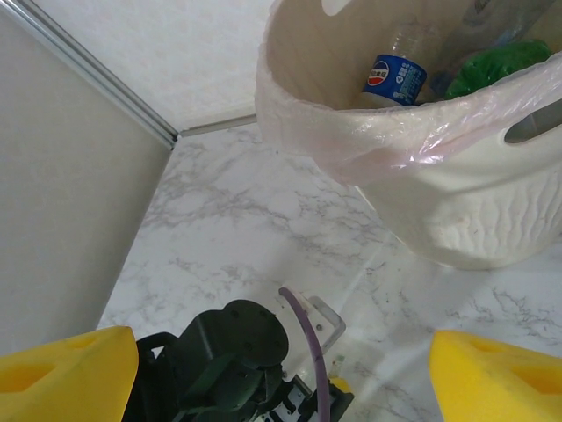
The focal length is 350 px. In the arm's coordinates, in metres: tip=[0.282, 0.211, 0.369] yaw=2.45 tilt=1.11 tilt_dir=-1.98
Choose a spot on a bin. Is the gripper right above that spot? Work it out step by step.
Bin: at (459, 178)
Going straight down, the gripper lands: below the image
Offset right in the image: about 0.064 m
Offset up in the image: about 0.125 m
Image right, in the arm's axes = (cos(yaw), sin(yaw)) = (cos(2.45), sin(2.45)) = (-0.770, 0.638)
Image up, in the arm's axes = (-sin(yaw), cos(yaw)) = (-0.638, -0.770)
Move = offset right * image right + offset up * image up = 0.064 * (-0.770, 0.638) + 0.125 * (-0.638, -0.770) = (-0.129, -0.055) m
Goal = tip + move = (0.282, 0.211) + (-0.129, -0.055) = (0.153, 0.156) m
Distance to move = sqrt((-0.129)^2 + (-0.055)^2) = 0.140 m
Lined up (within 0.02 m)? 0.140 >= 0.02, so no
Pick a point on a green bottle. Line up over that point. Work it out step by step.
Green bottle: at (490, 65)
Going straight down, the gripper lands: below the image
Offset right in the image: about 0.111 m
Offset up in the image: about 0.218 m
Image right, in the arm's axes = (cos(yaw), sin(yaw)) = (cos(2.45), sin(2.45)) = (-0.770, 0.638)
Image up, in the arm's axes = (-sin(yaw), cos(yaw)) = (-0.638, -0.770)
Move = offset right * image right + offset up * image up = 0.111 * (-0.770, 0.638) + 0.218 * (-0.638, -0.770) = (-0.225, -0.097) m
Goal = tip + move = (0.282, 0.211) + (-0.225, -0.097) = (0.057, 0.114) m
Distance to move = sqrt((-0.225)^2 + (-0.097)^2) = 0.245 m
Lined up before the move (within 0.02 m)? 0.245 >= 0.02, so no
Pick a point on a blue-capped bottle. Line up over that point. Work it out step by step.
Blue-capped bottle: at (397, 78)
Going straight down, the gripper lands: below the image
Offset right in the image: about 0.045 m
Offset up in the image: about 0.289 m
Image right, in the arm's axes = (cos(yaw), sin(yaw)) = (cos(2.45), sin(2.45)) = (-0.770, 0.638)
Image up, in the arm's axes = (-sin(yaw), cos(yaw)) = (-0.638, -0.770)
Move = offset right * image right + offset up * image up = 0.045 * (-0.770, 0.638) + 0.289 * (-0.638, -0.770) = (-0.219, -0.194) m
Goal = tip + move = (0.282, 0.211) + (-0.219, -0.194) = (0.063, 0.017) m
Distance to move = sqrt((-0.219)^2 + (-0.194)^2) = 0.293 m
Lined up before the move (within 0.02 m)? 0.293 >= 0.02, so no
